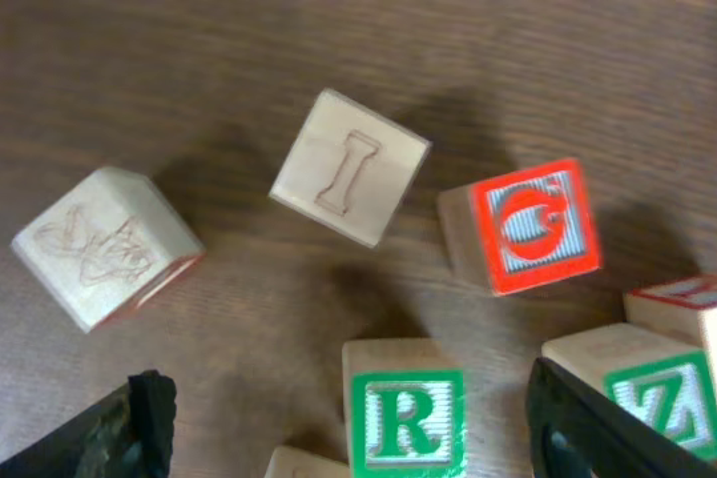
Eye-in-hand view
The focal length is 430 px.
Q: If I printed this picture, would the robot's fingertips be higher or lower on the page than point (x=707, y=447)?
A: In the picture, the robot's fingertips appear higher than point (x=707, y=447).
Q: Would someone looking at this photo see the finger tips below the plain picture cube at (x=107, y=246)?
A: Yes.
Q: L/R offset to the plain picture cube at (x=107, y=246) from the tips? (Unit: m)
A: 0.059 metres to the left, more or less.
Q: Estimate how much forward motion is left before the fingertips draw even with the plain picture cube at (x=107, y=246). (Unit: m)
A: The plain picture cube at (x=107, y=246): 0.029 metres.
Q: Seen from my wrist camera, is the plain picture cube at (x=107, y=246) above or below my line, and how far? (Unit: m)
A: Roughly 0.021 metres up.
